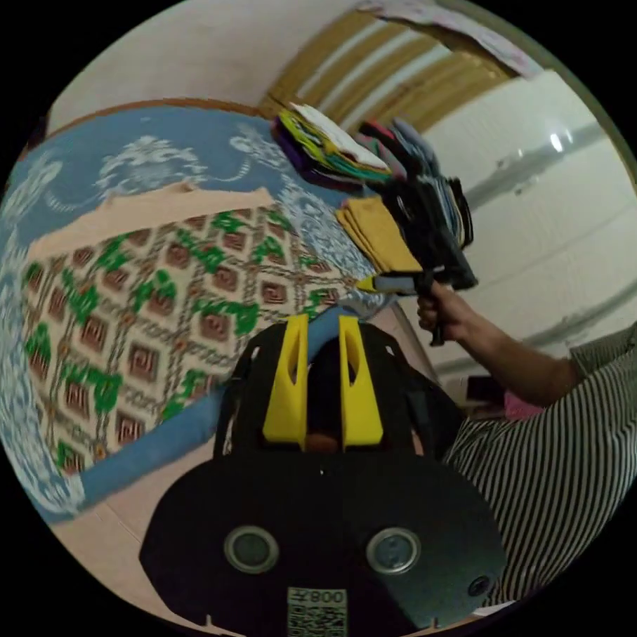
**Question:** Determine whether the surface at (208, 360) is positioned at a distance of less than 470 millimetres from the camera.
1: Yes
2: No
**Answer:** 1

**Question:** Tell me the distance from the camera to the surface at (277, 301).
1: 495 millimetres
2: 887 millimetres
**Answer:** 1

**Question:** With the surface at (211, 281) as zero, what's the depth of the surface at (228, 206)?
1: 48 millimetres
2: 87 millimetres
**Answer:** 2

**Question:** Estimate how far from the lens the surface at (331, 241) is.
1: 1201 millimetres
2: 757 millimetres
**Answer:** 2

**Question:** i need the depth for the surface at (355, 269)
1: 779 millimetres
2: 409 millimetres
**Answer:** 1

**Question:** What depth does the camera see the surface at (322, 217) at?
1: 1656 millimetres
2: 378 millimetres
3: 791 millimetres
4: 3467 millimetres
**Answer:** 3

